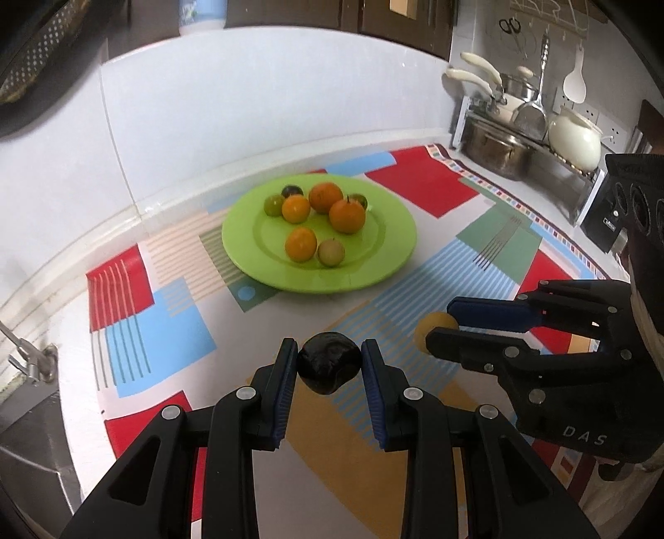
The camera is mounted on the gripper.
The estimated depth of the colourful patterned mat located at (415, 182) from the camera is 0.397 m.
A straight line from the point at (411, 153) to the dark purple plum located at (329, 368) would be 0.499 m long.
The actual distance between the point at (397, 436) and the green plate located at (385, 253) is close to 0.209 m.
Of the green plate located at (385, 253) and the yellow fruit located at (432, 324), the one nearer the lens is the yellow fruit.
